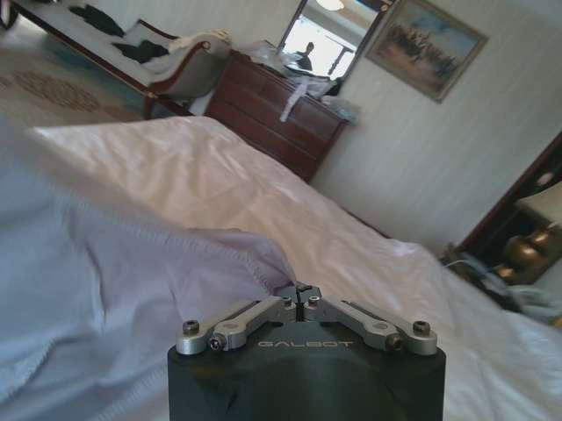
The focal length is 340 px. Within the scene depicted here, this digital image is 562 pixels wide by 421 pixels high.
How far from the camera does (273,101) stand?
2.96 metres

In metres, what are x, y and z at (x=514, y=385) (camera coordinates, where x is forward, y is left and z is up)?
(0.802, -0.558, -0.409)

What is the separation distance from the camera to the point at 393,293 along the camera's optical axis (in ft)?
3.53

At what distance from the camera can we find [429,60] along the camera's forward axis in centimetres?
301.3

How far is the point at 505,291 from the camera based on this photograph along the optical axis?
1.85m

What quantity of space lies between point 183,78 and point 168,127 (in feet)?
6.18

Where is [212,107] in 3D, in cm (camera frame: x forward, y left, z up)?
(311.2, 58.0, 95.1)

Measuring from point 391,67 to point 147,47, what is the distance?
2233 mm

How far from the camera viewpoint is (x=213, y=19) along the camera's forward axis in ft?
11.04

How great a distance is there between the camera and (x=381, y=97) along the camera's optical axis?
10.514 ft

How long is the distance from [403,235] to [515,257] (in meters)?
1.48

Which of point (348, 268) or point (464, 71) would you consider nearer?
point (348, 268)

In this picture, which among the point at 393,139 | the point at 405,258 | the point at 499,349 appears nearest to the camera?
the point at 499,349

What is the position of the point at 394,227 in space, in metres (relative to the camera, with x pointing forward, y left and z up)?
(3.513, -1.202, -0.157)

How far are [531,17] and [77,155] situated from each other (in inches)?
138.34

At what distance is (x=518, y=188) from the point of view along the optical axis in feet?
9.95

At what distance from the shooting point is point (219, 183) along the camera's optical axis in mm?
1083

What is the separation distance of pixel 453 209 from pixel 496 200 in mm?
377

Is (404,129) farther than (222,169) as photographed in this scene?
Yes

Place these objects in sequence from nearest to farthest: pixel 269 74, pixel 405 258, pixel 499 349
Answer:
pixel 499 349 → pixel 405 258 → pixel 269 74

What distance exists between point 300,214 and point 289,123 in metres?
1.92

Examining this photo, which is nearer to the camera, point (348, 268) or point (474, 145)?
point (348, 268)

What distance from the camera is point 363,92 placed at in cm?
322.7
